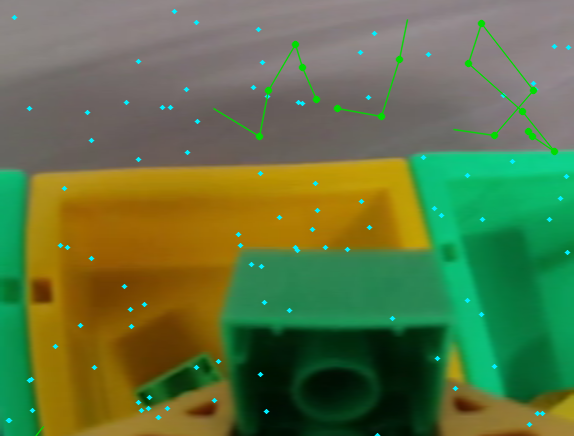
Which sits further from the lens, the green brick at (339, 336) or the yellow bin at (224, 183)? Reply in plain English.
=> Farther: the yellow bin
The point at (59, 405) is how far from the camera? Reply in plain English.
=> It's roughly 11.7 cm from the lens.
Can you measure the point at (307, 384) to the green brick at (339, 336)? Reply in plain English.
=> Looks like 0.9 cm.
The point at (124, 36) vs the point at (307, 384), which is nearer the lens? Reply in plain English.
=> It's the point at (307, 384).
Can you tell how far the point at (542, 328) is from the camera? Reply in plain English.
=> Estimated at 24.6 cm.
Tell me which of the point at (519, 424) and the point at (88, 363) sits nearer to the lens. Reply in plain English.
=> The point at (519, 424) is closer.
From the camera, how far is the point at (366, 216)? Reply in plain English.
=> Depth: 17.8 cm.
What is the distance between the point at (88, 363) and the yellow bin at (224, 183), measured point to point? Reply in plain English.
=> Straight line: 7.5 cm.
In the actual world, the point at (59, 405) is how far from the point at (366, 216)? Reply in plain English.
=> About 11.6 cm.
